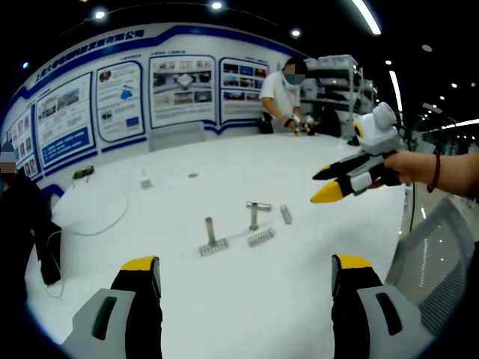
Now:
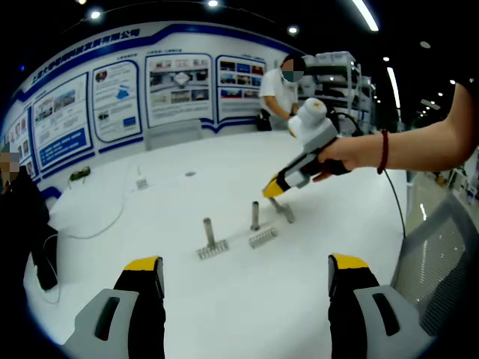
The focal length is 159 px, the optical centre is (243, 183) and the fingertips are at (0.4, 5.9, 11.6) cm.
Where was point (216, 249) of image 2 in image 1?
[216, 247]
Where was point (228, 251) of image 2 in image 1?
[228, 249]
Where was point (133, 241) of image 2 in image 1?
[137, 239]
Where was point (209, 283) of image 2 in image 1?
[210, 279]
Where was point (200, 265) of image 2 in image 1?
[201, 262]
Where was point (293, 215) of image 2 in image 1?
[290, 216]
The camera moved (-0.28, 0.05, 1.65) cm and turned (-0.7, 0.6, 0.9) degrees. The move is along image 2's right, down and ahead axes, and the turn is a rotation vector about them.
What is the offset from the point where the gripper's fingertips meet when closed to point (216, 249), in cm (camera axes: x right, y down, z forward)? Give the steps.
Match in image 1: (216, 247)
Lens distortion: small
Corrected for the turn = (216, 247) rotated by (0.7, -0.6, -0.9) degrees = (215, 245)
Parallax in y = 245 - 249 = -4 px, too small to triangulate
Depth by eye ≈ 24.3 cm
Right of the camera ≈ -4.4 cm
Down from the camera ≈ 10.9 cm
From the fingertips = (right, down, depth) - fingertips = (-4.4, 10.9, 24.3) - (0.4, 5.9, 11.6) = (-4.8, 5.0, 12.7) cm
Between the fingers? no
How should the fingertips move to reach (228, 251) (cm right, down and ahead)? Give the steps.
Match in image 1: (228, 249)
Lens distortion: small
Corrected for the turn = (228, 249) rotated by (0.7, -0.6, -0.9) degrees = (227, 247)
Parallax in y = 247 - 251 = -4 px, too small to triangulate
Depth by eye ≈ 24.0 cm
Right of the camera ≈ -2.3 cm
Down from the camera ≈ 11.0 cm
From the fingertips = (right, down, depth) - fingertips = (-2.3, 11.0, 24.0) - (0.4, 5.9, 11.6) = (-2.7, 5.1, 12.4) cm
Between the fingers? no
